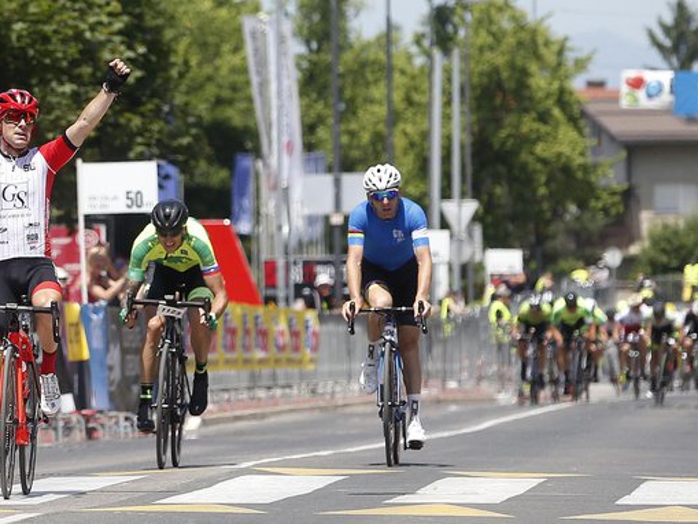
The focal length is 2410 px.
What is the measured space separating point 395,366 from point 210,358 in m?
13.7

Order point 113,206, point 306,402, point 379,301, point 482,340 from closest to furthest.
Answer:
point 379,301 → point 113,206 → point 306,402 → point 482,340

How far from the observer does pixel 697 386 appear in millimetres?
38366

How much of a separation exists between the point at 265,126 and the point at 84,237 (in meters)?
18.7

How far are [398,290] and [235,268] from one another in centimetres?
2080

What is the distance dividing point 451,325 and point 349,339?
4.69 m

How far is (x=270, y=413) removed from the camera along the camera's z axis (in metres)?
30.1

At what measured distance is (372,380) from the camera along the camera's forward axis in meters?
15.1

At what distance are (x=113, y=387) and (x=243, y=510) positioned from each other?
40.1ft

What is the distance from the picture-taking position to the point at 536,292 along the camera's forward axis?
34.6m

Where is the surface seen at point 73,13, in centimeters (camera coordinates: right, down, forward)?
(-409, -370, 3573)

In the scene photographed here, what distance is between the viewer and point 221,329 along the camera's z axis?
1142 inches

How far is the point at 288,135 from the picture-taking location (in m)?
43.7

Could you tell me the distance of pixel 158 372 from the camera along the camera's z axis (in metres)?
14.9

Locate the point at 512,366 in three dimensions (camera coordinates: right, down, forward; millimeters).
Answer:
(2961, 1904, 43766)

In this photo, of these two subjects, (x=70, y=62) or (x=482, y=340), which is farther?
(x=482, y=340)

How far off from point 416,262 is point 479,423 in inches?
432

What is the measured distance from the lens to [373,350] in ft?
49.9

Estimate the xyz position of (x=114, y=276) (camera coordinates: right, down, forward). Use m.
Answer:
(-2.33, 0.14, 23.94)

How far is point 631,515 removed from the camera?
1133 cm

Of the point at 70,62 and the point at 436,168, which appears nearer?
the point at 70,62

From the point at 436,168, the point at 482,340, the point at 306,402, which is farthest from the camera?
the point at 436,168

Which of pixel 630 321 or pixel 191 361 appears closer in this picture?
pixel 191 361
